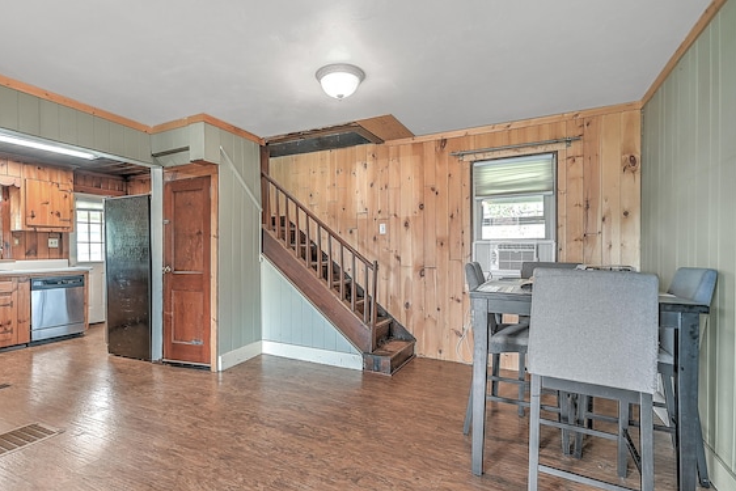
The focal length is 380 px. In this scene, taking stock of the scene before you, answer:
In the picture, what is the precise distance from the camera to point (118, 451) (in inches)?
84.2

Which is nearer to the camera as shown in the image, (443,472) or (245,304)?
(443,472)

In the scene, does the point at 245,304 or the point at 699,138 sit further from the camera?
the point at 245,304

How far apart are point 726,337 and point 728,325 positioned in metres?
0.07

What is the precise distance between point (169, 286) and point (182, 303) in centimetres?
26

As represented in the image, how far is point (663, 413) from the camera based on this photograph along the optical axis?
9.18 feet

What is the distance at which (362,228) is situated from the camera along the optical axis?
15.2ft

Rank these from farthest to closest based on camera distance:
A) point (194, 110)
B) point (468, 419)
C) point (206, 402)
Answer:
1. point (194, 110)
2. point (206, 402)
3. point (468, 419)

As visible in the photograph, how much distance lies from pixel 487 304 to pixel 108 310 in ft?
14.3

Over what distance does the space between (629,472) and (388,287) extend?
2.80 metres

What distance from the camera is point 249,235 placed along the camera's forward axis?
13.8 feet

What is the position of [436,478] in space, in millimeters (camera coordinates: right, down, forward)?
(357, 1226, 1957)

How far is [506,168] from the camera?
3.98 m

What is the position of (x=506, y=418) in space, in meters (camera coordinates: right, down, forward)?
(0.99, 1.26, 2.74)

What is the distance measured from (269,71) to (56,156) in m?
4.04

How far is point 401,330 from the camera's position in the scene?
440 centimetres

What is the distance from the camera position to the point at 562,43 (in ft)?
8.02

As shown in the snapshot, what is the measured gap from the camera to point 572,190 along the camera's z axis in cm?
373

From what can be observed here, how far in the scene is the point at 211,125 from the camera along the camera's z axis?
11.9 ft

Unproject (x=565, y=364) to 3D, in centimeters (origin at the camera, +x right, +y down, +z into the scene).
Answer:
(89, 54, 174)

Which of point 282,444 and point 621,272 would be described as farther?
point 282,444

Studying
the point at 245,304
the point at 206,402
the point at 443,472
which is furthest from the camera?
the point at 245,304

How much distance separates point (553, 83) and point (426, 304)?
2430 mm
